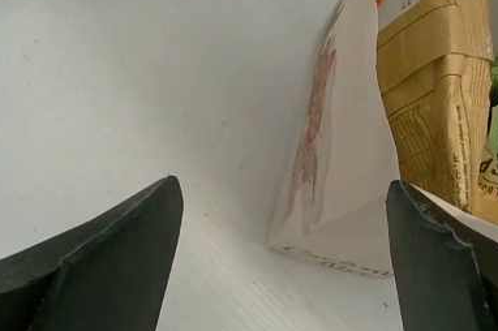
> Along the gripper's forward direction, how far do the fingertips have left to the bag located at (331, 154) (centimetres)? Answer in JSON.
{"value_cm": 6}
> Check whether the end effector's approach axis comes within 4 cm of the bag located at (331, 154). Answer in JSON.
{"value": false}
